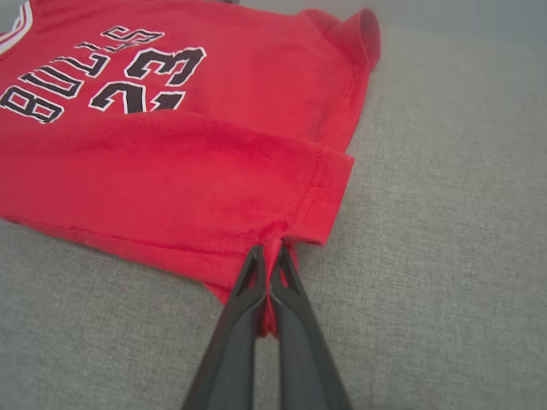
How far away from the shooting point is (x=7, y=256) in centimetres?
16.0

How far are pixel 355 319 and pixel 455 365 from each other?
0.052 m

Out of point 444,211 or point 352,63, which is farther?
point 352,63

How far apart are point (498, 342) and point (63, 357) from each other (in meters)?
0.224

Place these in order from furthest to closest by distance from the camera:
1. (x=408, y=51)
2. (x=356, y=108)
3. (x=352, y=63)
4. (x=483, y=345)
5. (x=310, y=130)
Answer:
(x=408, y=51), (x=352, y=63), (x=356, y=108), (x=310, y=130), (x=483, y=345)

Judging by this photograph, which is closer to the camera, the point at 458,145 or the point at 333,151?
the point at 333,151

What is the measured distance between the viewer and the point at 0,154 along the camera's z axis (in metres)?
0.185

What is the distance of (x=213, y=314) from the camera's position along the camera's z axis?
14.3 cm

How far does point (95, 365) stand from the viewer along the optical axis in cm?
13.3

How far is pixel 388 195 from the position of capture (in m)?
0.179

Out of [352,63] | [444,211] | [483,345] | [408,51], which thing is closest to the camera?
[483,345]

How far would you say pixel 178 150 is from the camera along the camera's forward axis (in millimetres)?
178

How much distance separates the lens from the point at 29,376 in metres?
0.131

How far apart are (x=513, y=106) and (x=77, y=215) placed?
13.12 inches

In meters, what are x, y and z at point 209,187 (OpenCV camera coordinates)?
(-0.037, -0.010, 0.163)

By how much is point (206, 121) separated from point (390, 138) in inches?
5.04

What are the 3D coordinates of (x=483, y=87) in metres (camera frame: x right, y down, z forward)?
(0.179, -0.100, 0.248)

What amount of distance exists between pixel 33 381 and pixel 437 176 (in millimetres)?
263

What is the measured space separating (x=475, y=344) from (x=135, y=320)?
175mm

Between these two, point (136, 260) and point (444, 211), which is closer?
point (136, 260)

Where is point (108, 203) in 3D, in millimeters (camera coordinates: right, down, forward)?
(-99, -1, 166)

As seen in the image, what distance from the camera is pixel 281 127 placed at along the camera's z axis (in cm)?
19.6

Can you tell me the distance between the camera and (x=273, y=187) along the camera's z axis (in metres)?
0.158
